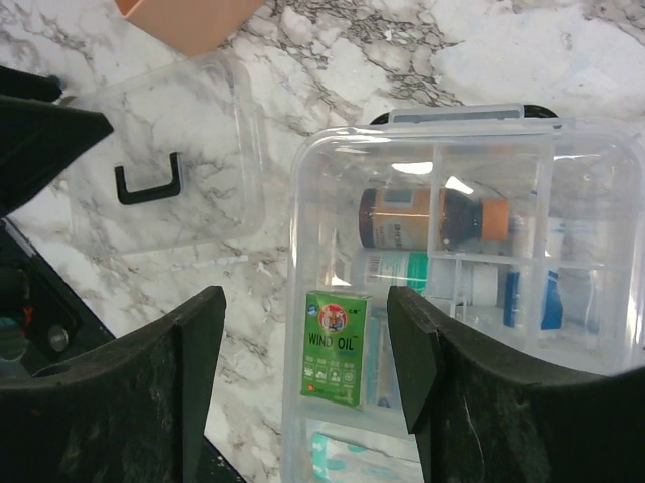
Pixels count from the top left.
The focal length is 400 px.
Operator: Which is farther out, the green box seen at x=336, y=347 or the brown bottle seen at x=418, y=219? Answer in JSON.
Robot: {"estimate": "brown bottle"}
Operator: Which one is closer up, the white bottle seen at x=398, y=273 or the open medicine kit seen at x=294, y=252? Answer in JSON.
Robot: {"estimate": "open medicine kit"}
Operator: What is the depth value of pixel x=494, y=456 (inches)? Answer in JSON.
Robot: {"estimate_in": 2.6}
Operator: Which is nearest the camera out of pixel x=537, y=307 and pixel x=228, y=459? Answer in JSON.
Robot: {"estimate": "pixel x=537, y=307"}
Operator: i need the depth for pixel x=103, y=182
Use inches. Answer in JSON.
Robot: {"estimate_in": 16.8}
